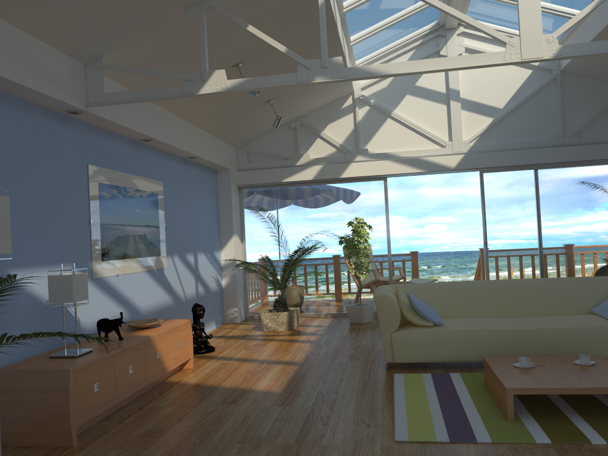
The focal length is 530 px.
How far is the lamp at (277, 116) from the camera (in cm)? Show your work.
Opposite edges: (270, 99), (277, 128)
Actual size: about 36.8 cm
Apparent size = sqrt((277 - 270)^2 + (128 - 99)^2) = 30 px
Distance = focal length * actual size / apparent size = 530 * 36.8 / 30 = 650.1 cm
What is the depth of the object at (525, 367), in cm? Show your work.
Opposite edges: (513, 365), (535, 365)
Actual size: about 15.0 cm
Apparent size = 535 - 513 = 22 px
Distance = focal length * actual size / apparent size = 530 * 15.0 / 22 = 361.4 cm
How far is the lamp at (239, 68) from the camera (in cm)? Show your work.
Opposite edges: (235, 63), (257, 96)
Actual size: about 38.9 cm
Apparent size = sqrt((257 - 235)^2 + (96 - 63)^2) = 40 px
Distance = focal length * actual size / apparent size = 530 * 38.9 / 40 = 515.4 cm
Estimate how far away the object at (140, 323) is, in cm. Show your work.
Opposite edges: (122, 325), (162, 322)
Actual size: about 34.2 cm
Apparent size = sqrt((162 - 122)^2 + (325 - 322)^2) = 40 px
Distance = focal length * actual size / apparent size = 530 * 34.2 / 40 = 453.1 cm
